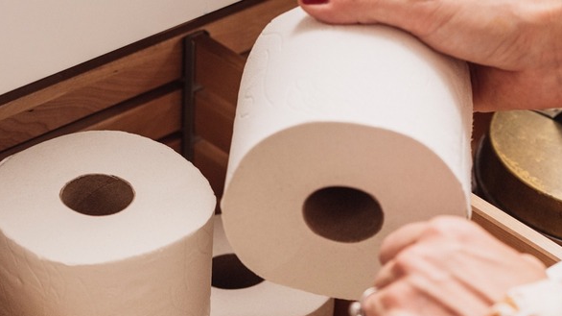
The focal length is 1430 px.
The distance between the lens and the hollow center of toilet roll at 342,214 is 26.3in.
The distance between the lens and the toilet paper roll at 341,149 is 23.9in.
The distance between the lens and the spot at pixel 327,4 is 25.2in.
The distance between the lens and the spot at pixel 33,221 is 27.6in.
The distance between the lens and the spot at pixel 460,259 is 21.9in.
The distance between the lens and the spot at pixel 356,65 is 24.0in.
The estimated distance from the hollow center of toilet roll at 342,214 to the spot at pixel 356,65 is 3.4in.
